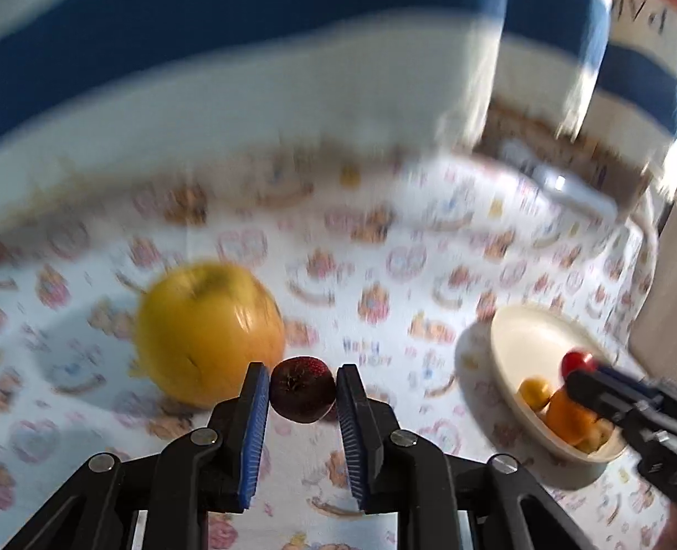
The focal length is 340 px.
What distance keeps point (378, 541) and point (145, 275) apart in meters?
0.231

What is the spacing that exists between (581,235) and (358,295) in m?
0.273

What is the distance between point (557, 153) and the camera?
0.389 m

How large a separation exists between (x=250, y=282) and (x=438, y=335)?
0.615 ft

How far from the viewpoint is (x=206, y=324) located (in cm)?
15.4

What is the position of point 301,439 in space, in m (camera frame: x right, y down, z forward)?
(-0.020, 0.099, 0.187)

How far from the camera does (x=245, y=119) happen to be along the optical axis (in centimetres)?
12.5

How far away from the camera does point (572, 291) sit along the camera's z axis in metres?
0.366

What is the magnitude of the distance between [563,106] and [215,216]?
0.789ft

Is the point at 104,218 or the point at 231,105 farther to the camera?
the point at 104,218

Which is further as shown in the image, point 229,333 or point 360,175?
point 360,175

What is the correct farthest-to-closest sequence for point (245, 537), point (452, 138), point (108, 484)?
point (245, 537) > point (452, 138) > point (108, 484)

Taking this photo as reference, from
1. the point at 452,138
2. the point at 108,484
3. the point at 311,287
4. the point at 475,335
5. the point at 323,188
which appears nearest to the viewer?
the point at 108,484

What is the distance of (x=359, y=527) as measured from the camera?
0.484ft

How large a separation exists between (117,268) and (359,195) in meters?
0.180

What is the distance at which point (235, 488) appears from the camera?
60 millimetres

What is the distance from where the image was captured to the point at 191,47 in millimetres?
106

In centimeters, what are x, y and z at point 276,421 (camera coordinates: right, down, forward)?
(-3.6, 9.0, 19.3)

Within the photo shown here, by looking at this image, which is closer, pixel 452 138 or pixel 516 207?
pixel 452 138

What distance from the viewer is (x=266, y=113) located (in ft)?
0.407

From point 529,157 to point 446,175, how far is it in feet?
0.685

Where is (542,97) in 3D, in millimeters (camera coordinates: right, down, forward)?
(131, -110, 165)

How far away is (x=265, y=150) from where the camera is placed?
0.435ft
